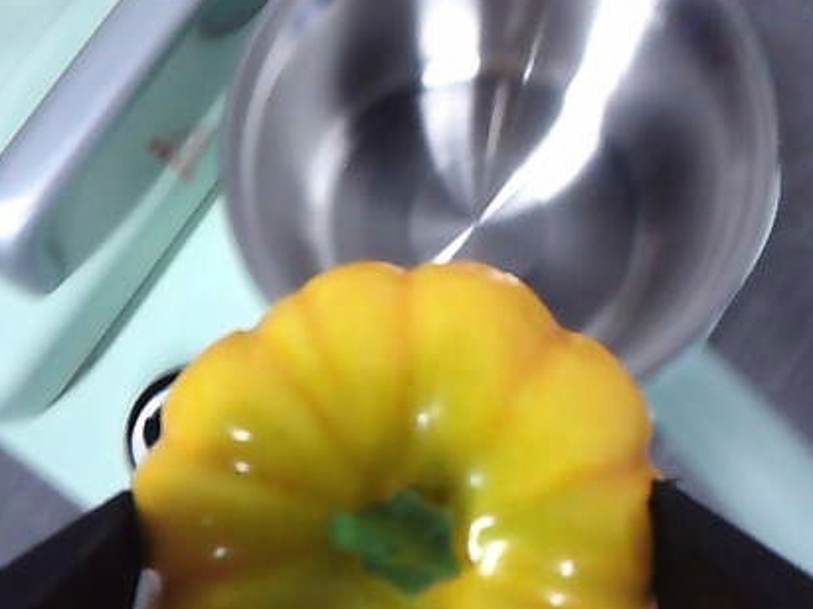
Suppose a lens blur is added that grows stronger with distance from the camera. Which of the steamer or the pumpkin would be less blurred?
The pumpkin
After a vertical cut through the gripper's center, which piece, right or left, should I keep to hold on to the steamer?
Right
If the camera moved only as far as the steamer is away, would it still fall short of the pumpkin?
No
If this picture were rotated 90 degrees clockwise, which of the steamer or the pumpkin would be further left?
The pumpkin
